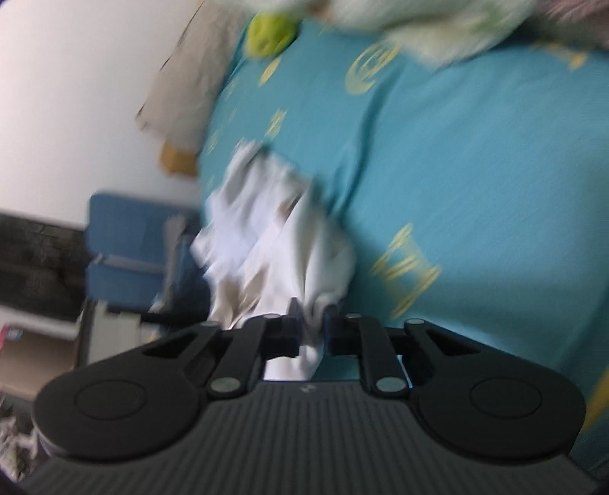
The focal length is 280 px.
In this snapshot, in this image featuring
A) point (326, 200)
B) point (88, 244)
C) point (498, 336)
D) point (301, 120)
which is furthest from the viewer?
point (88, 244)

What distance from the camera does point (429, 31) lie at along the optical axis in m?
0.153

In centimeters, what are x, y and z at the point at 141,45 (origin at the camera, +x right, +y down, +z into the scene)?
(-72.0, -81.2, 84.0)

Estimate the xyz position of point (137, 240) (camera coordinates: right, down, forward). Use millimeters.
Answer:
(-881, 24, 1255)

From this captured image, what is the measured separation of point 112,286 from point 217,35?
137.0cm

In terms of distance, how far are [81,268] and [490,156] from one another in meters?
1.925

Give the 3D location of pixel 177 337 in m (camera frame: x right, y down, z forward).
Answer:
(-0.041, 0.032, 0.077)

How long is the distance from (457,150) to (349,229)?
0.108 metres

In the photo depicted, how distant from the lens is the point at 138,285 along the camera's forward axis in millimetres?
1351

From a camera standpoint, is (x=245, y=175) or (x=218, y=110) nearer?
(x=245, y=175)

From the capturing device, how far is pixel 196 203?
4.437 feet

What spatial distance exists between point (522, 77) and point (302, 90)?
31.3 cm

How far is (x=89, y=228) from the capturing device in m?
1.124

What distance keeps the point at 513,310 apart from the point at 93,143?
147.8cm

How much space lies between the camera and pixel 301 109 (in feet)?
1.171

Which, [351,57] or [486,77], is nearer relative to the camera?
[486,77]

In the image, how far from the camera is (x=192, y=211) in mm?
1348

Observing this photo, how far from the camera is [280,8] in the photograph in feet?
0.673

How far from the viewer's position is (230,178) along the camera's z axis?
37.2 cm

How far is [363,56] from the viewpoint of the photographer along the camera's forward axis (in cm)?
26.6

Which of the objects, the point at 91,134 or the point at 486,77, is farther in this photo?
the point at 91,134

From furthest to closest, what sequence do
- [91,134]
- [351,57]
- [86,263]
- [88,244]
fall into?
[86,263] → [88,244] → [91,134] → [351,57]

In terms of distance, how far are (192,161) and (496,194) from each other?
117.3 centimetres
